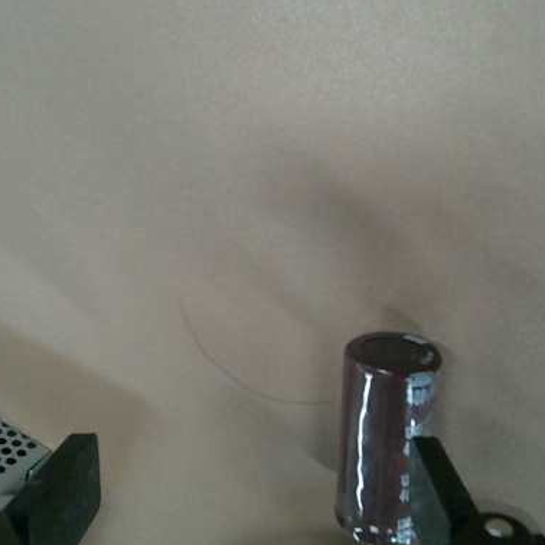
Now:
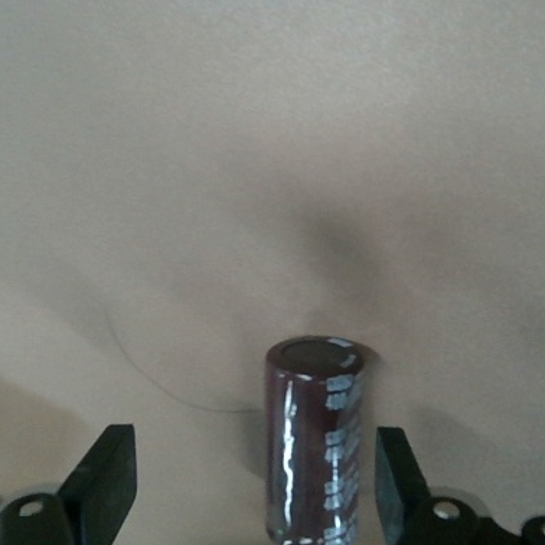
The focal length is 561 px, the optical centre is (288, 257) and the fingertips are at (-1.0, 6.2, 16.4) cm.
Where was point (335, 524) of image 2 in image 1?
[407, 516]
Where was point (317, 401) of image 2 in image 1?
[398, 396]
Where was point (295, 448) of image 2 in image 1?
[371, 441]
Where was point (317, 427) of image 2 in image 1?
[397, 421]
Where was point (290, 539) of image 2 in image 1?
[360, 527]
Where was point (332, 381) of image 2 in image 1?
[414, 377]
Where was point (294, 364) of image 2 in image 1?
[374, 358]
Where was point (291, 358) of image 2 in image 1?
[370, 353]
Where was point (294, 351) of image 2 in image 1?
[373, 346]
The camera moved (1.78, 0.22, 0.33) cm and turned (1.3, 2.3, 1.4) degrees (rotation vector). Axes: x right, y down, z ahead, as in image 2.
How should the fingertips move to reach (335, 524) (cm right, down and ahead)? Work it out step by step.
In image 1: (407, 516)
Lens distortion: small
Corrected for the turn = (407, 516) rotated by (-1.3, -2.3, -1.4) degrees = (391, 527)
Parallax in x = 391 − 335 = 56 px
Pixels from centre = 391 − 288 = 103 px
Depth = (focal length × move right − pixels from centre × move ahead) ÷ parallax = (561 × 1.78 − 103 × 0.33) ÷ 56 = (998.58 − 33.99) ÷ 56 = 964.59 ÷ 56 = 17.2 cm
Right of the camera = (x − centre x) × depth ÷ focal length = (335 − 288) × 17.2 ÷ 561 = 1.4 cm
Down from the camera = (y − centre y) × depth ÷ focal length = (524 − 257) × 17.2 ÷ 561 = 8.2 cm
Offset = (right, down, depth) − fingertips = (1.4, 8.2, 17.2) − (-1.0, 6.2, 16.4) = (2.4, 2.0, 0.8) cm
Between the fingers? no
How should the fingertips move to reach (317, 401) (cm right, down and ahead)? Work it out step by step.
In image 1: (398, 396)
Lens distortion: small
Corrected for the turn = (398, 396) rotated by (-1.3, -2.3, -1.4) degrees = (379, 406)
Parallax in x = 379 − 317 = 62 px
Pixels from centre = 379 − 288 = 91 px
Depth = (focal length × move right − pixels from centre × move ahead) ÷ parallax = (561 × 1.78 − 91 × 0.33) ÷ 62 = (998.58 − 30.03) ÷ 62 = 968.55 ÷ 62 = 15.6 cm
Right of the camera = (x − centre x) × depth ÷ focal length = (317 − 288) × 15.6 ÷ 561 = 0.8 cm
Down from the camera = (y − centre y) × depth ÷ focal length = (401 − 257) × 15.6 ÷ 561 = 4.0 cm
Offset = (right, down, depth) − fingertips = (0.8, 4.0, 15.6) − (-1.0, 6.2, 16.4) = (1.8, -2.2, -0.8) cm
Between the fingers? no
